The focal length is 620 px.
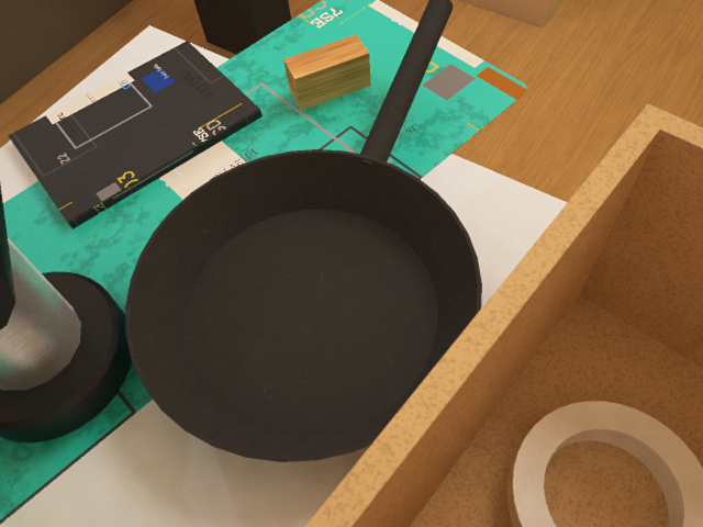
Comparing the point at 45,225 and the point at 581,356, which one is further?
the point at 45,225

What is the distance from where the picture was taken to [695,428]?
0.393 metres

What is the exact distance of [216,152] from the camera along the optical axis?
1.811 feet

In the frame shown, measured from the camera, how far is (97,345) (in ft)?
1.369

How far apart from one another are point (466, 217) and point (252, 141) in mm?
203

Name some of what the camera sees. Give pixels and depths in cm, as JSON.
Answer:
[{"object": "pan", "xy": [304, 291], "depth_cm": 46.4}, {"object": "book", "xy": [132, 131], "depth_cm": 56.0}, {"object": "block", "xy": [328, 71], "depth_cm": 55.1}]

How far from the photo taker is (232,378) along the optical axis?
1.415 ft

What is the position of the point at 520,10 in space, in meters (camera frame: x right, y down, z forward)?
(0.522, -0.784, 1.932)

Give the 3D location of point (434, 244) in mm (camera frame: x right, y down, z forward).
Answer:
(61, -14, 459)

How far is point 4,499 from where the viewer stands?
402mm

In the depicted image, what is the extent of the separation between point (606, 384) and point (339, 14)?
1.467 feet

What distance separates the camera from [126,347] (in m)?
0.436

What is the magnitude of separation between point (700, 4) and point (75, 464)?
220.1 cm

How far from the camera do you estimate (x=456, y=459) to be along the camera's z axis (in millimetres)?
381

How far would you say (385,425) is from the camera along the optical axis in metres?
0.377

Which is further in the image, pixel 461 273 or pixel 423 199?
pixel 423 199

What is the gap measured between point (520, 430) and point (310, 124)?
319 millimetres
